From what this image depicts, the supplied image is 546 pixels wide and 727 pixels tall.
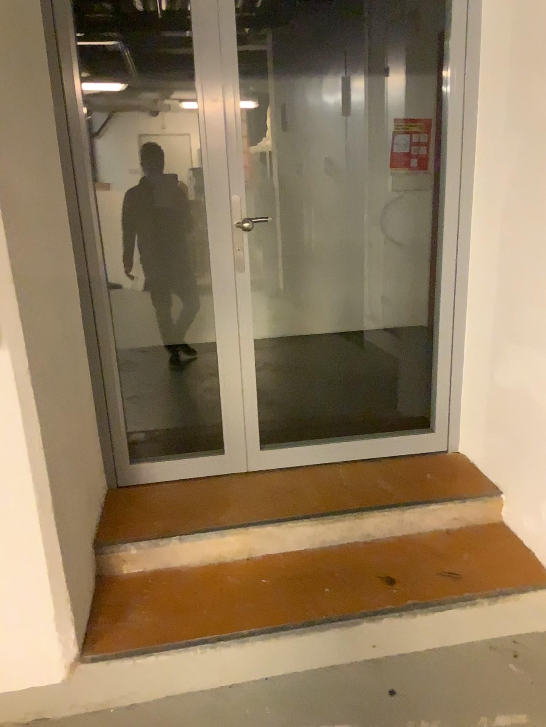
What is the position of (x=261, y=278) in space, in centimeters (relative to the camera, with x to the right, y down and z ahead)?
(-8, -59, 460)

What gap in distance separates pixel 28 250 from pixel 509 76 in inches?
64.4

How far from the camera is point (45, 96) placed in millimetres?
1959

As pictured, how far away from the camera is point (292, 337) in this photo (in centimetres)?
476

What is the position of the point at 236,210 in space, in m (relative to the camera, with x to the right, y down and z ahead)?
(-0.13, -0.54, 2.25)

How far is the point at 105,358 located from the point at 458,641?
160cm

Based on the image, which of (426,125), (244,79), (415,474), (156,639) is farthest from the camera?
(426,125)

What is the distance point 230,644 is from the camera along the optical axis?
1851 millimetres

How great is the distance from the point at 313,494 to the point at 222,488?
1.24 ft

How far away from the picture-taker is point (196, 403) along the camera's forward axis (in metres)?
3.50

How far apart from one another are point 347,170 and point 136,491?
2961 mm

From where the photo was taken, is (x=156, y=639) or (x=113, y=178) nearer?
(x=156, y=639)

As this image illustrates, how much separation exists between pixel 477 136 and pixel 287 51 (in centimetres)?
239

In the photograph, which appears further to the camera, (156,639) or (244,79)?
(244,79)

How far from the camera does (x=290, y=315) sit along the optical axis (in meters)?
4.71

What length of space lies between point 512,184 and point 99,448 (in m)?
1.82

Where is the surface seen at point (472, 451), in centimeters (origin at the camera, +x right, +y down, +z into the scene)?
(83, 40, 251)

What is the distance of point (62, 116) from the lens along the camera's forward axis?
6.95 ft

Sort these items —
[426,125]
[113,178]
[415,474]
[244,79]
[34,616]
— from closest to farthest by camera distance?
[34,616] < [113,178] < [415,474] < [244,79] < [426,125]

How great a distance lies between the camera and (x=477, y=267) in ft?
7.61

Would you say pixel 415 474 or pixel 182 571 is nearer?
pixel 182 571

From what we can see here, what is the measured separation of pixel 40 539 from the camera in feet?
5.32

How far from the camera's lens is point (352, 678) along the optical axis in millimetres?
1854
